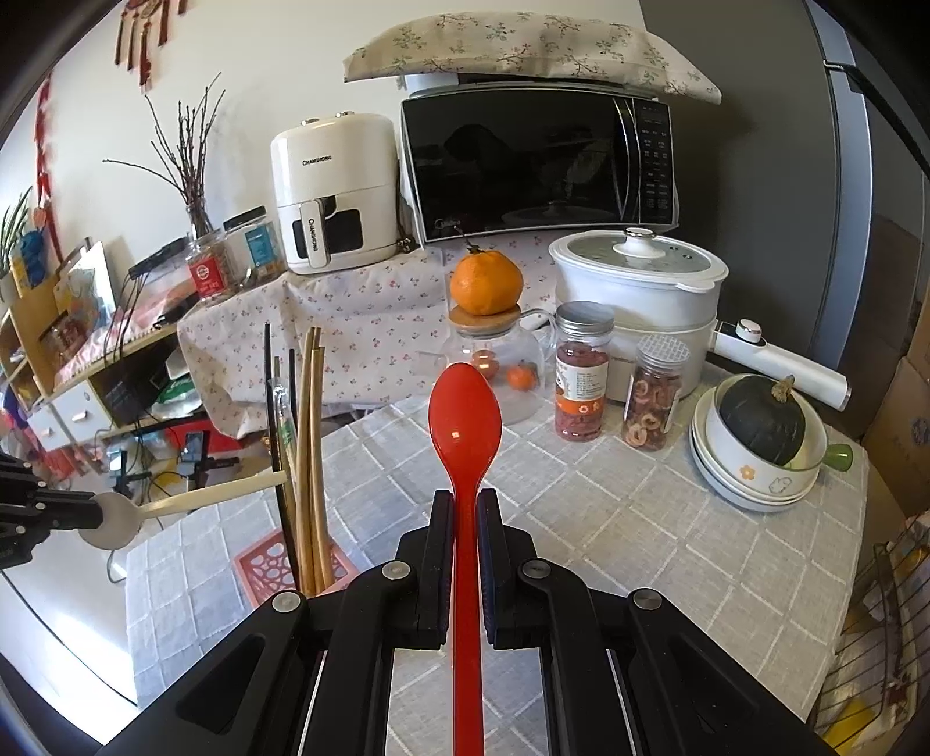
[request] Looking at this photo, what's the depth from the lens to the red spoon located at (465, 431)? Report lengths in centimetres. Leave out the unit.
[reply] 12.4
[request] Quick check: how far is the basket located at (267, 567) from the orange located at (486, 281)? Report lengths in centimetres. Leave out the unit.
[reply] 33.2
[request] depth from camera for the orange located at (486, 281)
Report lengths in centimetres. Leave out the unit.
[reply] 35.5
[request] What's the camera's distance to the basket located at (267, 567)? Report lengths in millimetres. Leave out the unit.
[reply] 223
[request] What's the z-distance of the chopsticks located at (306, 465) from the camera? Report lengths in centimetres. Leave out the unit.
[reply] 21.3
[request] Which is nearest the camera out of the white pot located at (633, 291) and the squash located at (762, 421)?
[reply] squash
